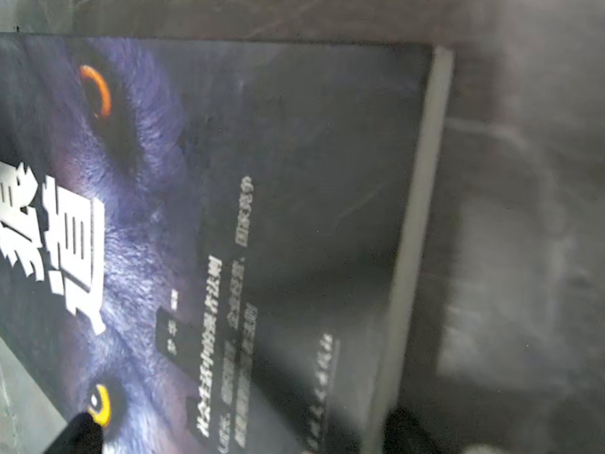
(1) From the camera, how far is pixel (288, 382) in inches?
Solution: about 3.6 inches
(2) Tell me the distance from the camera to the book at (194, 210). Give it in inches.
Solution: about 4.0 inches
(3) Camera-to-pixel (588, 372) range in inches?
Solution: about 3.1 inches
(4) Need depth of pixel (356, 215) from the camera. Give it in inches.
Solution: about 3.1 inches
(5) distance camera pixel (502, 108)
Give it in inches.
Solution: about 3.1 inches
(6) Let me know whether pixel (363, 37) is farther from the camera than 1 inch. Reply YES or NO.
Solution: YES
